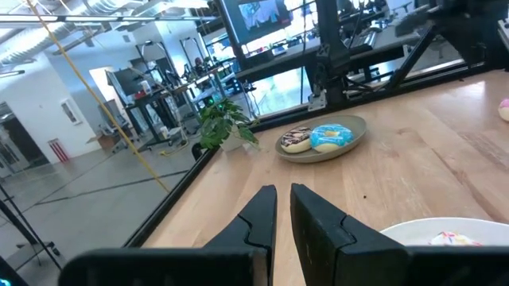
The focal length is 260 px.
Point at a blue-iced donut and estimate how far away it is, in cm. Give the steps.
Pixel: (331, 135)
Opposite edges: (311, 141), (351, 133)
Apparent size = sqrt((351 - 311)**2 + (141 - 133)**2) = 41 px
True size ~ 7.8 cm
Distance = focal length * true size / apparent size = 260 * 7.8 / 41 = 49.5 cm
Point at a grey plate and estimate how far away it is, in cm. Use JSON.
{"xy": [351, 121], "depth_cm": 57.8}
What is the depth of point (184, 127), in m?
4.280
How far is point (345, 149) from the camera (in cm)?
47.2
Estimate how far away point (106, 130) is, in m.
5.052
